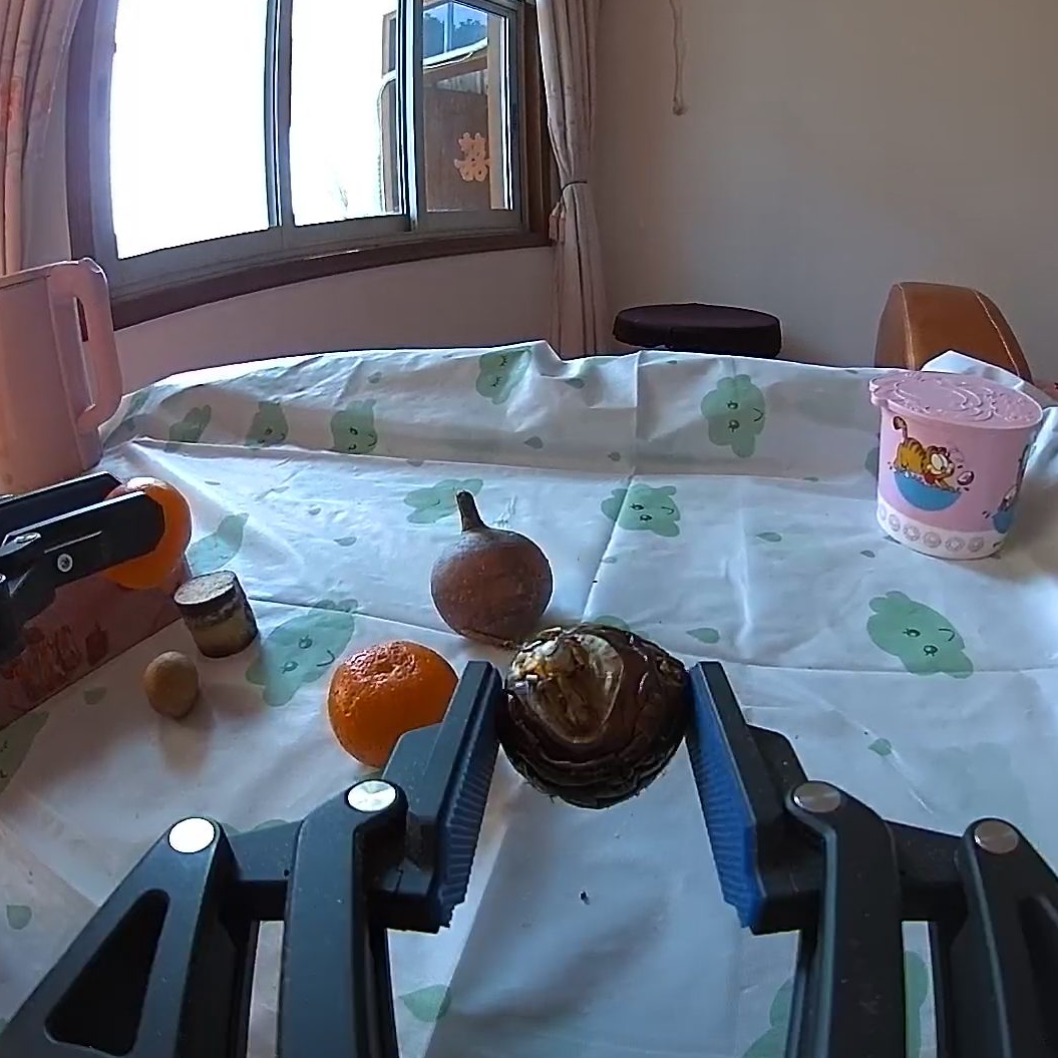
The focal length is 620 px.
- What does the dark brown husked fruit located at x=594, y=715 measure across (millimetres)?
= 34
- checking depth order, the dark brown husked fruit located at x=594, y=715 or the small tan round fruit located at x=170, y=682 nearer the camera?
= dark brown husked fruit
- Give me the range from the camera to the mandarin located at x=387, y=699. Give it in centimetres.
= 17.6
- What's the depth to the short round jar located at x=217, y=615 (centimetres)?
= 22.9
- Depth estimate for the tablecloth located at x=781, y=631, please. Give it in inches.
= 9.9
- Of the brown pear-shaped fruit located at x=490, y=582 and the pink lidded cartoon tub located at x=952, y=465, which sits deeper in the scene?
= pink lidded cartoon tub
